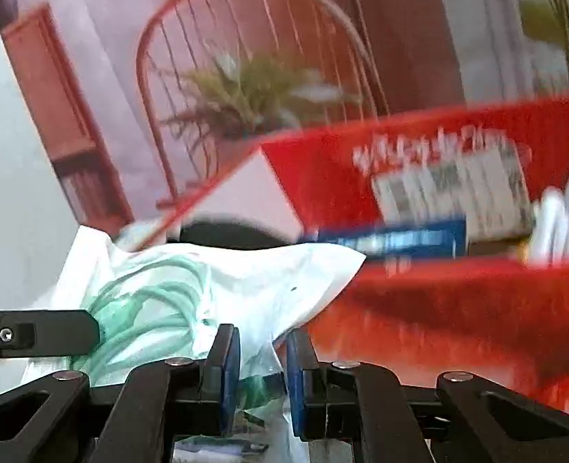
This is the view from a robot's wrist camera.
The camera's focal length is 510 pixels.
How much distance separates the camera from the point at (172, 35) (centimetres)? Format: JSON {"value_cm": 73.5}
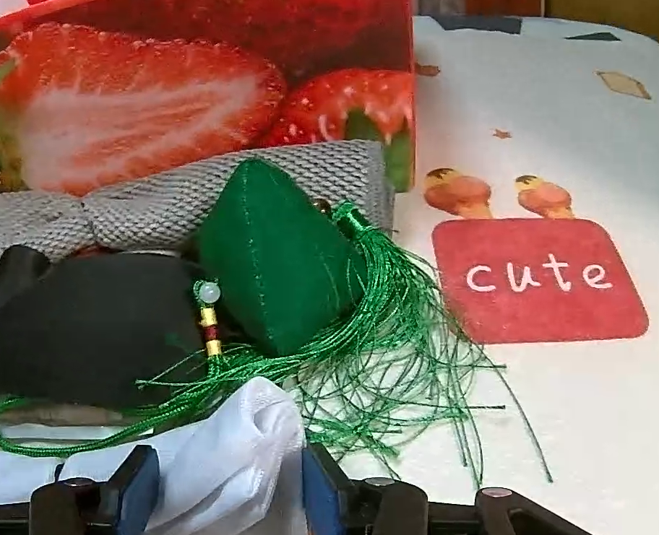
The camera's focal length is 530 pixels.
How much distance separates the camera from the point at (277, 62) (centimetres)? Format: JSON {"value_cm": 22.8}
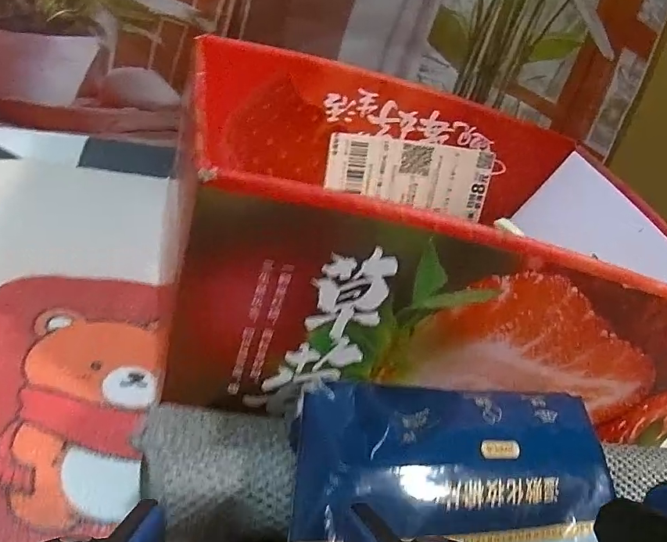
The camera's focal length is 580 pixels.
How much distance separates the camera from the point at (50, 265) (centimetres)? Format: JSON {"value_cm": 31.5}
